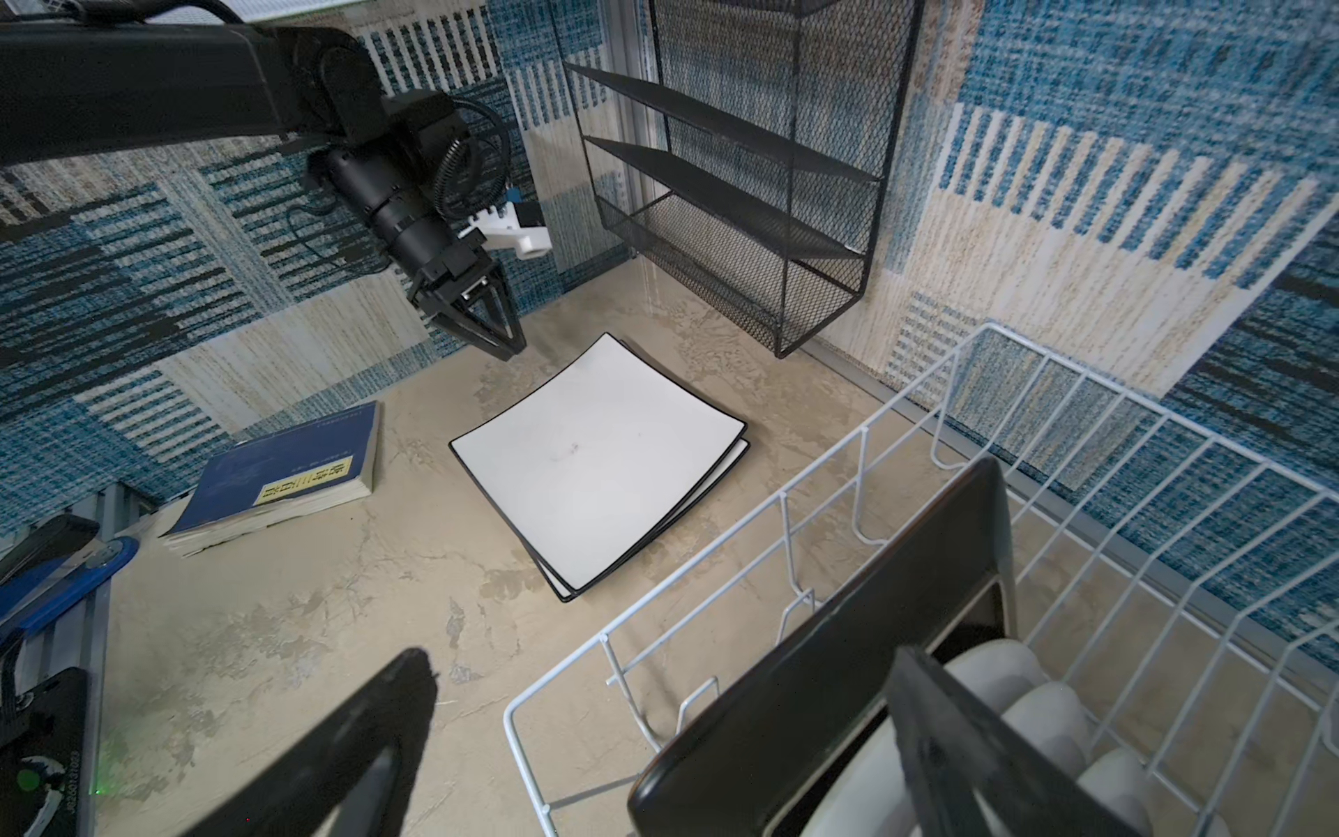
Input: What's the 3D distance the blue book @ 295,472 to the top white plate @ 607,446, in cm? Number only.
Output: 33.2
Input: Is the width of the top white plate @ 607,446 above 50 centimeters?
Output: no
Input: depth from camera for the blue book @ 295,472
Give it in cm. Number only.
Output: 49.7
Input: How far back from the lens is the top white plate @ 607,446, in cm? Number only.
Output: 47.9
